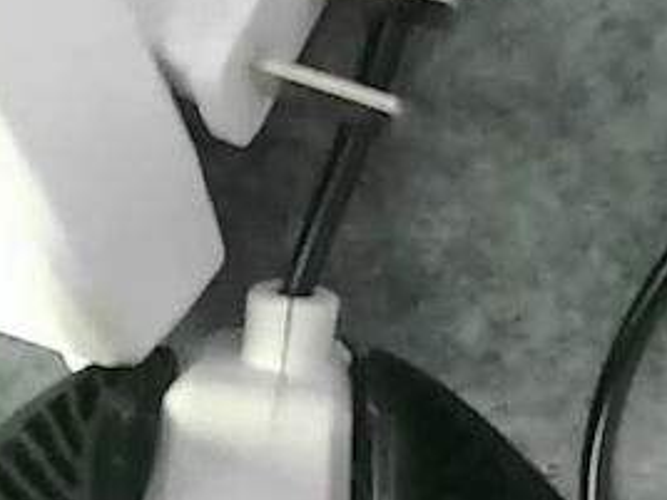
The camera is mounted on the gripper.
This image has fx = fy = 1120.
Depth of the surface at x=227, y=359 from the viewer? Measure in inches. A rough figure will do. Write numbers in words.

four inches

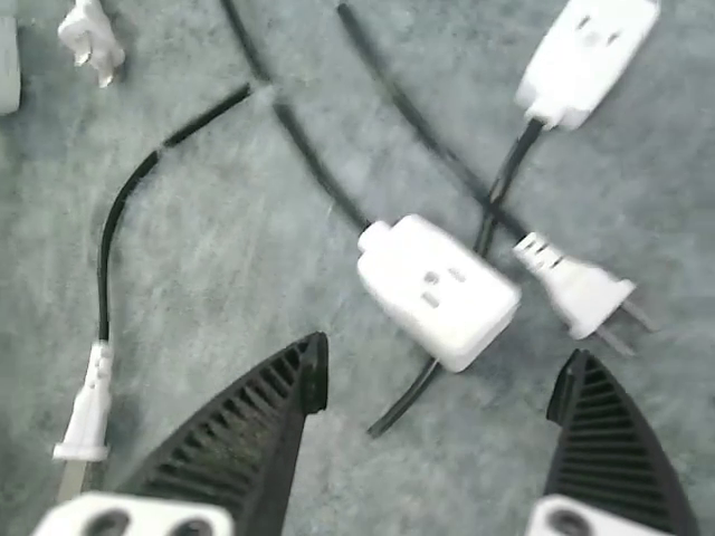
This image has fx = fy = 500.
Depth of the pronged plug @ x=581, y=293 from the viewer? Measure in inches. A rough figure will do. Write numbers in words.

seven inches

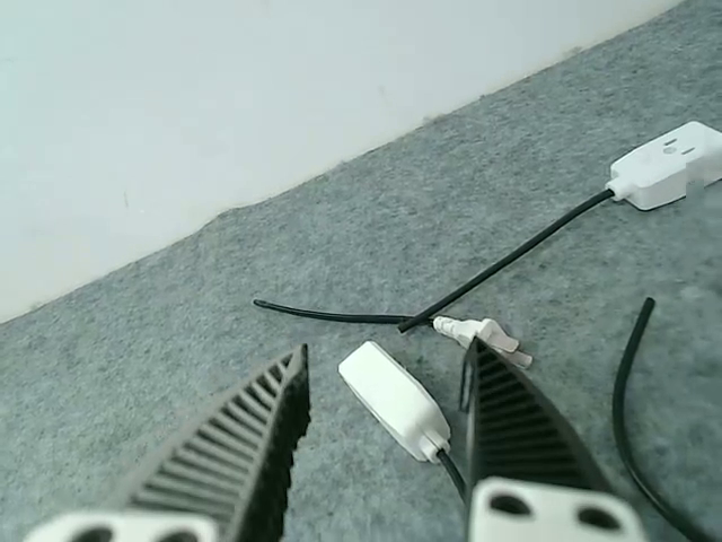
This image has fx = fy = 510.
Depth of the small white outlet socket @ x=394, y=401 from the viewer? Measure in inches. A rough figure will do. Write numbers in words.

eight inches

